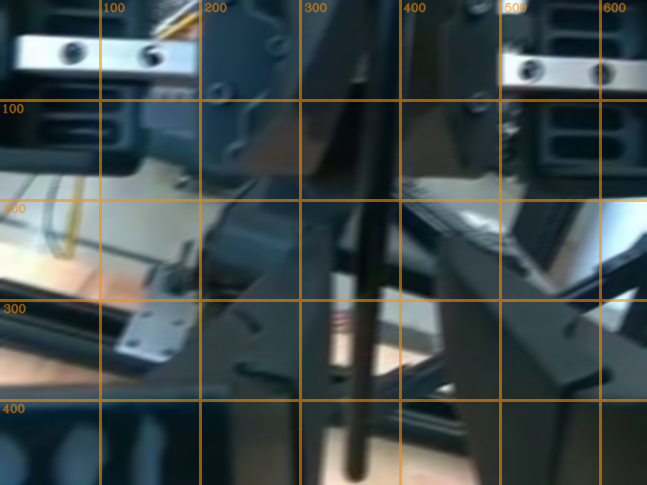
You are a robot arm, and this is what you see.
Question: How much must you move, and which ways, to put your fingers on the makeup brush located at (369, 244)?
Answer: That's 0.004 m to the left, 0.001 m up and 0.005 m forward.

